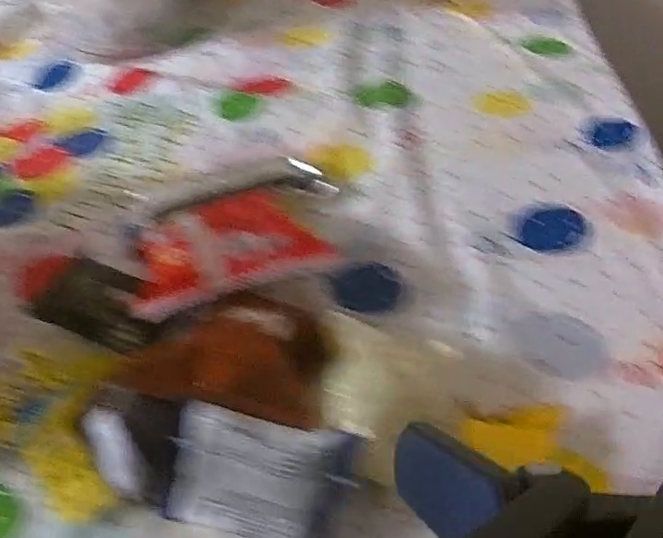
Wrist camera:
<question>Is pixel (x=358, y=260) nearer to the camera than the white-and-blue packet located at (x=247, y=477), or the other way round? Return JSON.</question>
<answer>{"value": "white-and-blue packet located at (x=247, y=477)"}</answer>
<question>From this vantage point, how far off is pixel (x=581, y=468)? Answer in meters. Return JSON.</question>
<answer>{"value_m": 0.307}</answer>
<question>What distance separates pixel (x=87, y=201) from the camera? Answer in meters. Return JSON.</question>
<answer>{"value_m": 0.459}</answer>
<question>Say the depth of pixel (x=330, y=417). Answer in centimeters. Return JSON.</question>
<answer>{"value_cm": 28.8}</answer>
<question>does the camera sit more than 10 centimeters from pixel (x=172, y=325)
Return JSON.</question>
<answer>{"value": true}</answer>
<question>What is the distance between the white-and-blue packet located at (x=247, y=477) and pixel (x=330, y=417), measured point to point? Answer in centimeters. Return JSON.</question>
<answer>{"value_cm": 4.3}</answer>
